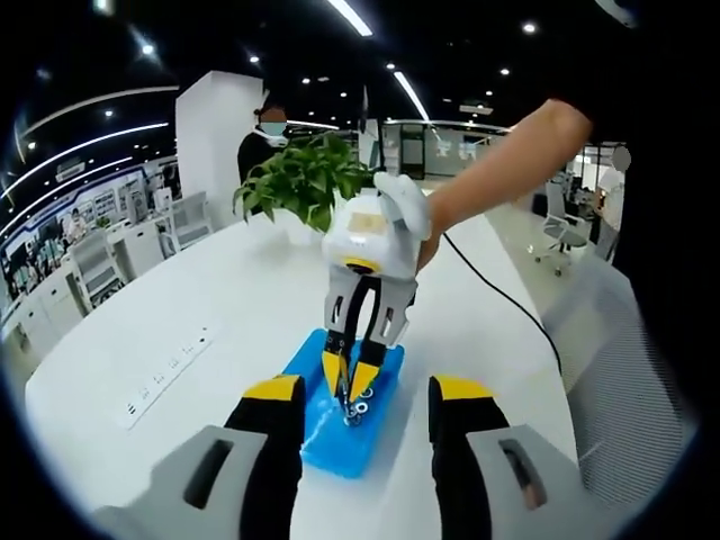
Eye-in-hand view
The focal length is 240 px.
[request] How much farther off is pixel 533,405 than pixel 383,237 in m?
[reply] roughly 0.056 metres
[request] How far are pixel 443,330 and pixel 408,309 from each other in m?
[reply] roughly 0.079 metres
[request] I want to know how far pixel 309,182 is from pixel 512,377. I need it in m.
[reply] roughly 0.581 metres
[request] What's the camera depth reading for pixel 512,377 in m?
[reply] roughly 0.262 metres
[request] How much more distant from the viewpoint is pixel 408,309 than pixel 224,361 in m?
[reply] roughly 0.115 metres
